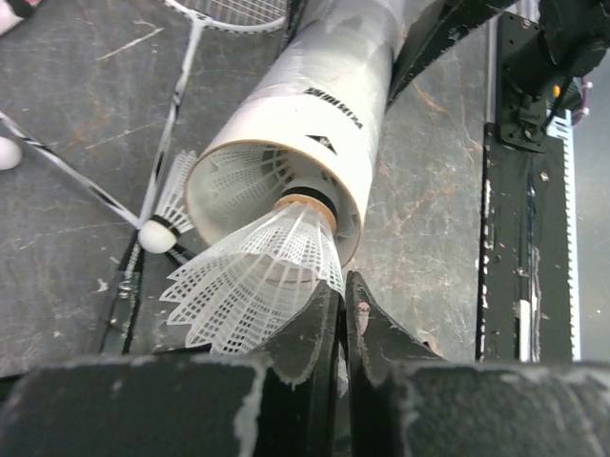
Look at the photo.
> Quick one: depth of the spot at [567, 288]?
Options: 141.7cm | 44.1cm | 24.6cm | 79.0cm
44.1cm
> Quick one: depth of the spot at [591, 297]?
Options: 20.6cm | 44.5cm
44.5cm
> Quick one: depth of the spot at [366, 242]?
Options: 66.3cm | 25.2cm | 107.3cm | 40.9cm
40.9cm
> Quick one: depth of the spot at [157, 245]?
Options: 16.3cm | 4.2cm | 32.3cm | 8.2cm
32.3cm
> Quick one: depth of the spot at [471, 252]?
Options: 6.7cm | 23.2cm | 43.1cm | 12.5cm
43.1cm
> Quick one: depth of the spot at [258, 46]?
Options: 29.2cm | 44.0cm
44.0cm
